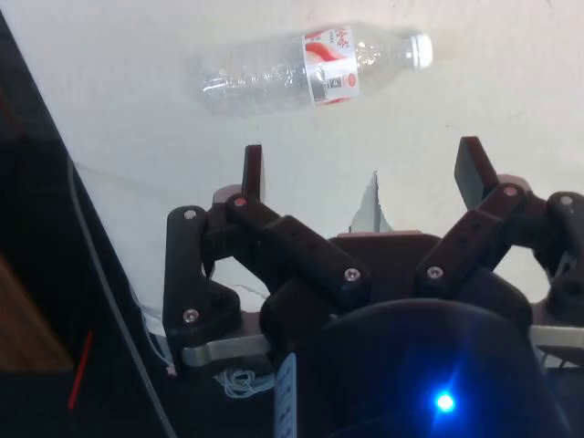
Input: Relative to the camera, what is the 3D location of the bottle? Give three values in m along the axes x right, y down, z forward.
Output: (0.042, -0.155, 0.523)
